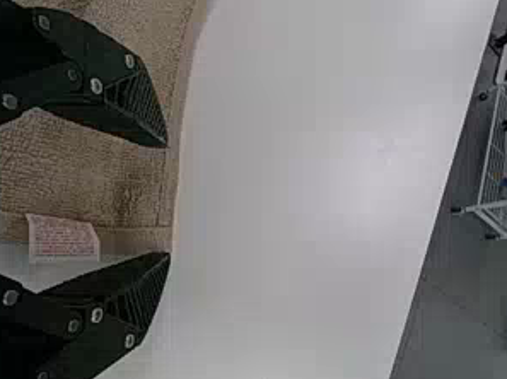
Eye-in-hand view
1. Teleop here, how wide is the white label at (x=62, y=239) so I can set the jaws?
1.9cm.
2. How far is the white label at (x=62, y=239) from me, looking through this camera?
17.2cm.
